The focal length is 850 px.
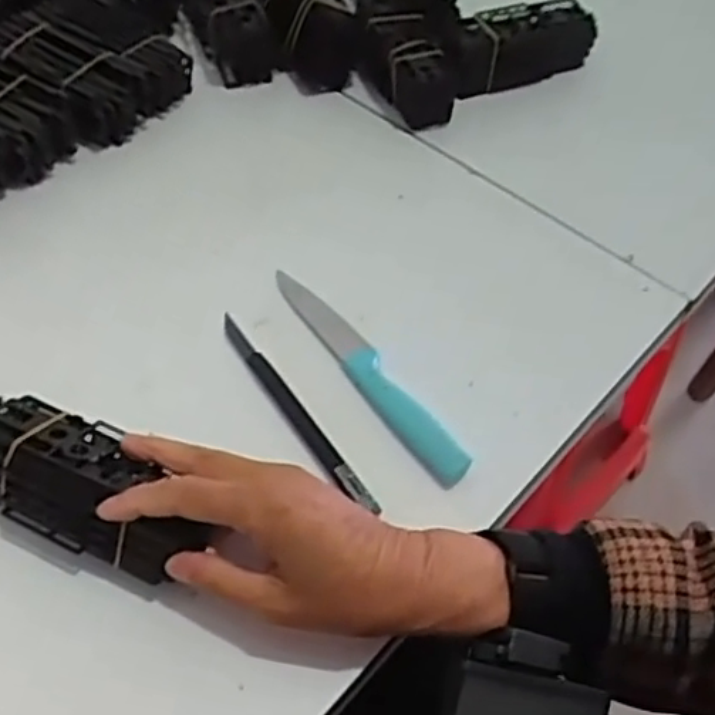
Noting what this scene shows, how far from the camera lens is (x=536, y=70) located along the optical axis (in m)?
0.712

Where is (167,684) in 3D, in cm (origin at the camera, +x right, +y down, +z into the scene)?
(-11.9, 20.4, 53.1)

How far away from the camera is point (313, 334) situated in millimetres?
528

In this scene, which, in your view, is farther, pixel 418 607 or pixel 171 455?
pixel 171 455

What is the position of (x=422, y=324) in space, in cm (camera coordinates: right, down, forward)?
(5.8, -2.9, 75.8)

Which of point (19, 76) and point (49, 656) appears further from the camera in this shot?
point (19, 76)

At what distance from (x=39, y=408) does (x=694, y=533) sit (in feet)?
1.110

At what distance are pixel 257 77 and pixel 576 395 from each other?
426mm

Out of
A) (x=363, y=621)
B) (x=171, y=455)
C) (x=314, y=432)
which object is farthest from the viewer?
(x=314, y=432)

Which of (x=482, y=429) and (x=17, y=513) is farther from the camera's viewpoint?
(x=482, y=429)

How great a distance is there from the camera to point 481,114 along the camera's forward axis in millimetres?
739

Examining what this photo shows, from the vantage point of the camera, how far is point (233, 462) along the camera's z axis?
411 millimetres

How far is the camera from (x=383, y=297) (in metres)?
0.730

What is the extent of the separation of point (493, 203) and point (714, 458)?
1.031 meters

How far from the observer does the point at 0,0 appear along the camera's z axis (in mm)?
670

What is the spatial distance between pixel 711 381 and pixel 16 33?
122.8 cm

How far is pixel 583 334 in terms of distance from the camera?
805 millimetres

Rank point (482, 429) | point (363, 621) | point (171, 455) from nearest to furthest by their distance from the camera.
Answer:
point (363, 621) → point (171, 455) → point (482, 429)

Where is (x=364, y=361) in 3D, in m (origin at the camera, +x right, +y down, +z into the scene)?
(0.004, 0.003, 0.511)

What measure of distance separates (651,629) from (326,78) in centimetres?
49.2

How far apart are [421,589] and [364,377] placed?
16.1 cm

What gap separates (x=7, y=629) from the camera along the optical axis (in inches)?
19.96

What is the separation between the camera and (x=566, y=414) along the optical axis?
2.825 feet
